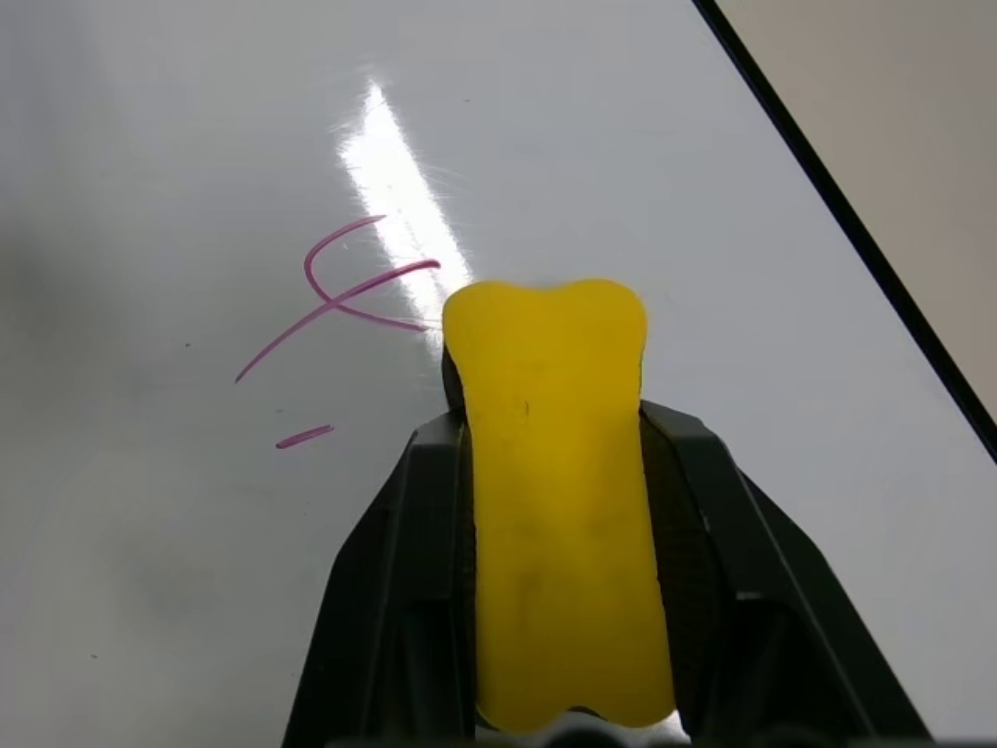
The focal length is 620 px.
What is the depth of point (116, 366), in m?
0.115
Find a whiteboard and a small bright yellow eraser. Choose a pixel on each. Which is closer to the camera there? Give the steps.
Whiteboard: at (566, 194), depth ≈ 13.0 cm
Small bright yellow eraser: at (569, 616), depth ≈ 7.7 cm
Compare the depths: 7.7 < 13.0
Answer: small bright yellow eraser
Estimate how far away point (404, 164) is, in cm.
12.9
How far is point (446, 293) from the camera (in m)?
0.123
